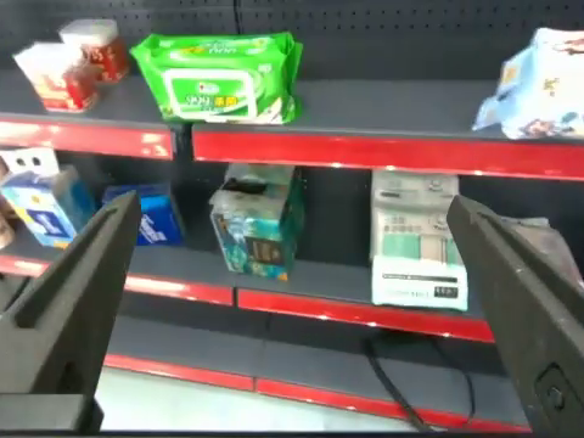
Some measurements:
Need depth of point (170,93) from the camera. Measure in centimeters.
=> 51.2 centimetres.
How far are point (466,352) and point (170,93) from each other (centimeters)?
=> 98.3 centimetres.
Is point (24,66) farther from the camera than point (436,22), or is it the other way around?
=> Point (436,22).
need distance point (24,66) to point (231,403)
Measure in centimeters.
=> 95.9 centimetres.
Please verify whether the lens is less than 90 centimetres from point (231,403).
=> No.
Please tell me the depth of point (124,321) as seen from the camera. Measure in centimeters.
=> 117.1 centimetres.
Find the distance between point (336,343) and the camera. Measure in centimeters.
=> 110.5 centimetres.
